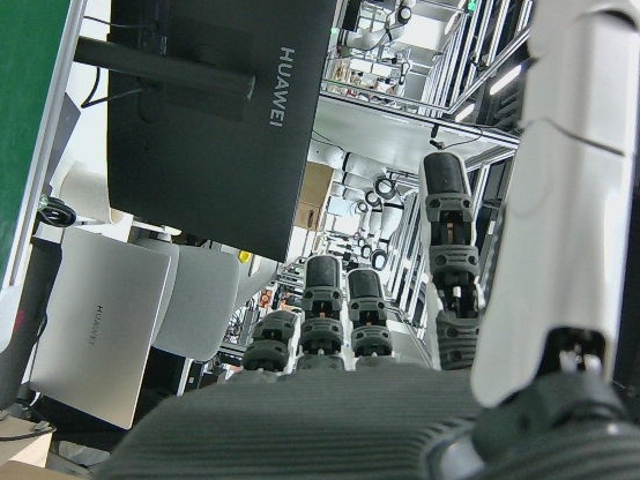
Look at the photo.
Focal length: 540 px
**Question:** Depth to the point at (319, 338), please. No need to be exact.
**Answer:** Approx. 22cm

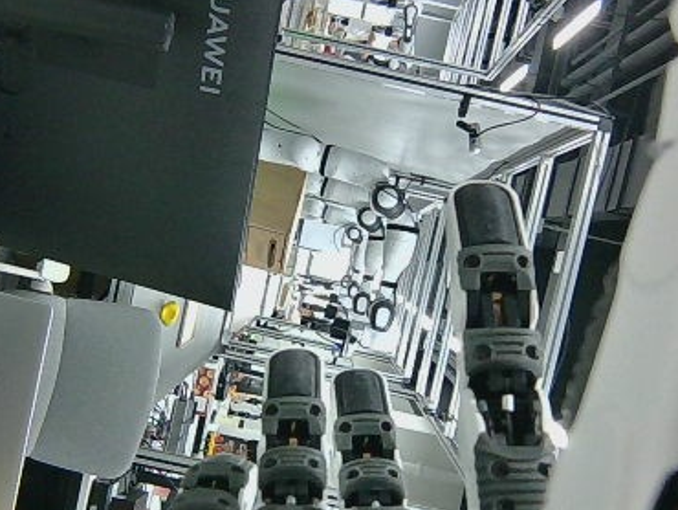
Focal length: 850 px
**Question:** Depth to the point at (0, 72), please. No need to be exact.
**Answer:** Approx. 81cm

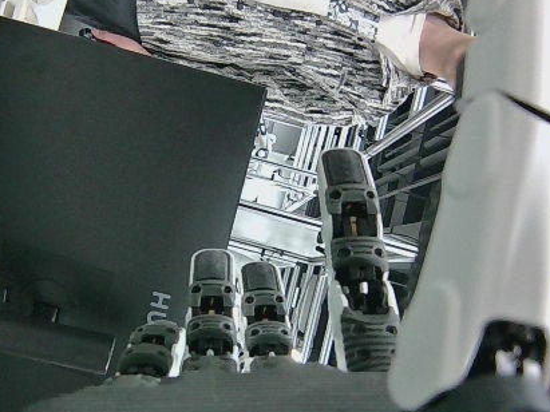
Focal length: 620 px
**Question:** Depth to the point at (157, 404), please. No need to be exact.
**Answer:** Approx. 11cm

